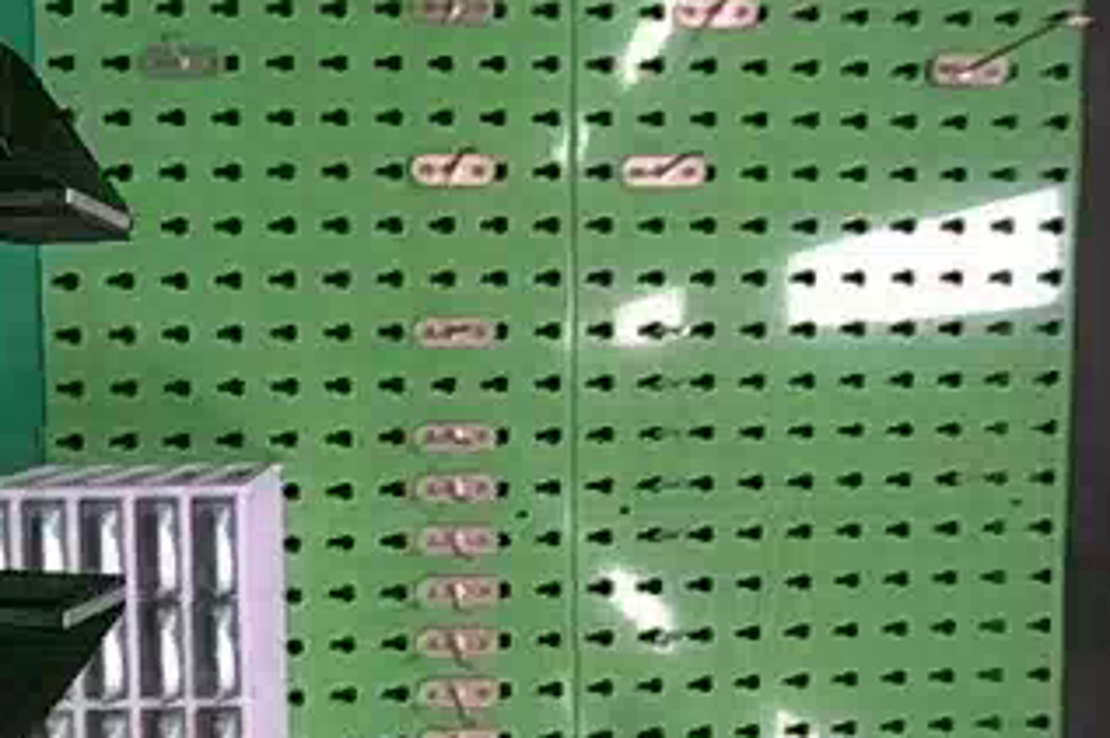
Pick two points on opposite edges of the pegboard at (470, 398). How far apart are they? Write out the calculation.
Real span ~ 98.4 cm
Edges: (50, 398), (1066, 398)
Span in pixels = 1066 - 50 = 1016 px
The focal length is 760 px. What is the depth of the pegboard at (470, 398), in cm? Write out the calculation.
Distance = focal length * real span / span in pixels = 760 * 98.4 / 1016 = 73.6 cm
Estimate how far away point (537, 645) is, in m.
0.732
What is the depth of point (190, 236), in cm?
69.8
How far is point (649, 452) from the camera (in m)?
0.727
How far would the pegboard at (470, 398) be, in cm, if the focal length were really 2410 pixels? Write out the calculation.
Distance = focal length * real span / span in pixels = 2410 * 98.4 / 1016 = 233.4 cm
